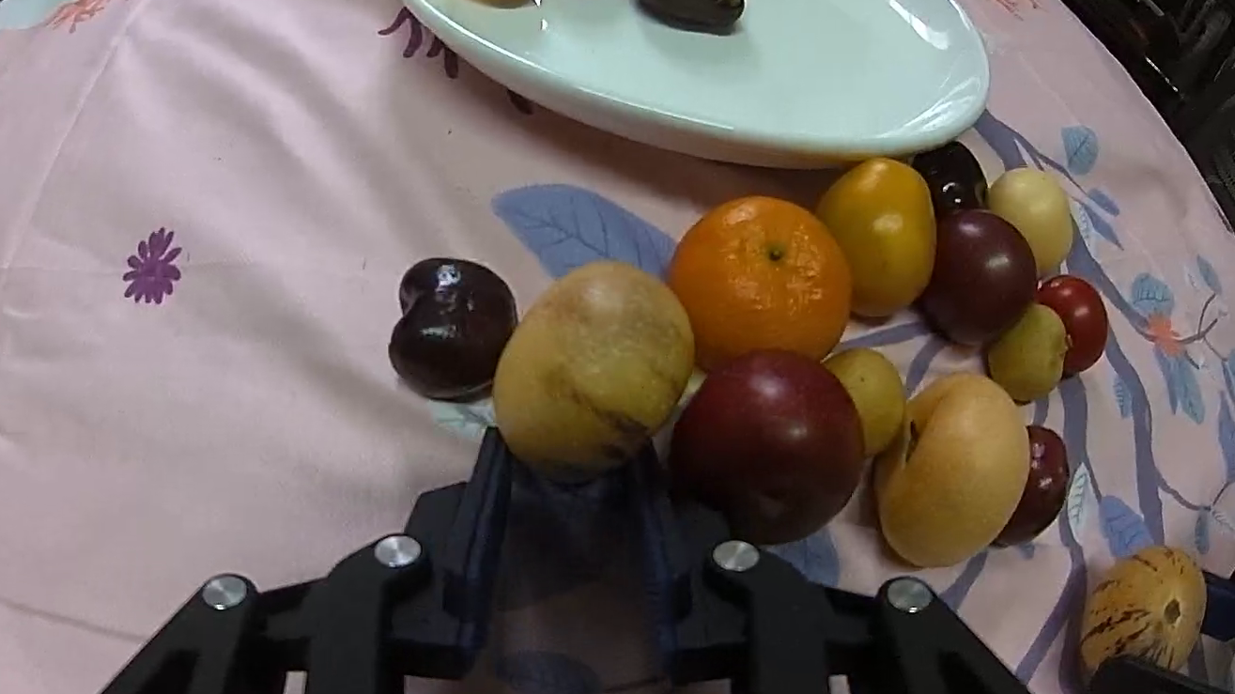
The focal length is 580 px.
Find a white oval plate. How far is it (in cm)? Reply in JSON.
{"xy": [804, 77], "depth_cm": 19.9}
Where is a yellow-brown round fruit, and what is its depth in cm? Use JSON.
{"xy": [593, 370], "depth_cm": 9.3}
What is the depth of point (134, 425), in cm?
12.0
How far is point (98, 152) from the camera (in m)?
0.17
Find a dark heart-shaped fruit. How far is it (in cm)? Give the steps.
Pixel: (452, 326)
Endpoints: (440, 400), (466, 260)
Size in pixels = √((466 - 440)² + (400 - 260)²) = 142 px
True size ≈ 3.2 cm
Depth = focal length · true size / size in pixels = 580 · 3.2 / 142 = 13.1 cm
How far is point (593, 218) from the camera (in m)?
0.16
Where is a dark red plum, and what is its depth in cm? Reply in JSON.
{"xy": [766, 443], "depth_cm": 9.2}
